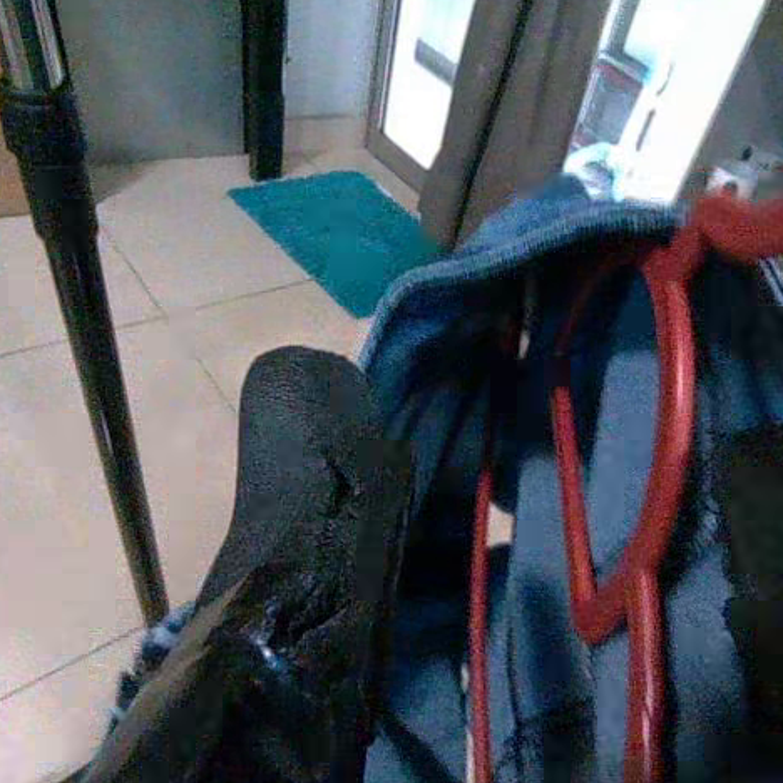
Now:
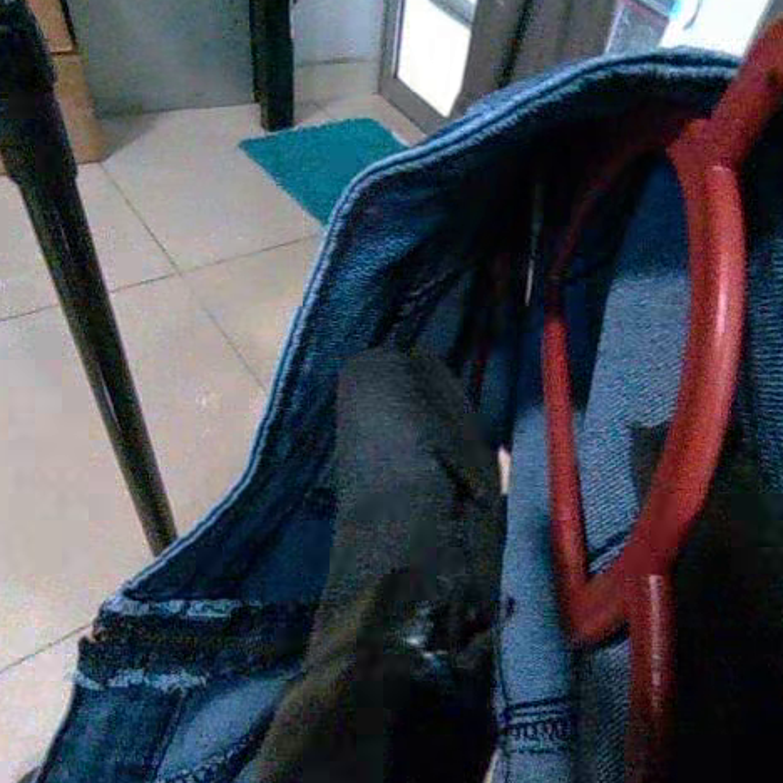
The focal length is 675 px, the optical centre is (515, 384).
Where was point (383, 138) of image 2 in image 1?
[369, 189]
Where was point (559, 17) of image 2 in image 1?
[538, 83]
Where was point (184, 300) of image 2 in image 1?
[169, 343]
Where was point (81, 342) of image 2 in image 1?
[88, 385]
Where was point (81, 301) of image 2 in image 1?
[92, 348]
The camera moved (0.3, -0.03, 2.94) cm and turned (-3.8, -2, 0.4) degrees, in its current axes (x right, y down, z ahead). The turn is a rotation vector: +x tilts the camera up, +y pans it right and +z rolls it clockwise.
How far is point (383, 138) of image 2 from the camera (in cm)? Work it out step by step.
Match in image 1: (369, 189)
Lens distortion: small
With the camera's turn undone = (369, 189) rotated by (3.8, 2, -0.4) degrees = (389, 142)
Parallax in x = 389 - 383 = 6 px, too small to triangulate
Depth by eye: about 137.7 cm
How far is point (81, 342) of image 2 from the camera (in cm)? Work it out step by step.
Match in image 1: (88, 385)
Lens distortion: small
With the camera's turn undone = (88, 385) rotated by (3.8, 2, -0.4) degrees = (119, 343)
Parallax in x = 119 - 81 = 38 px
Pixels from centre = 119 - 515 = -396 px
Depth = (focal length * move right - pixels from centre * move ahead) / parallax = (675 * 0.3 - (-396) * 2.94) / 38 = (202.5 - (-1164.24)) / 38 = 1366.74 / 38 = 36.0 cm
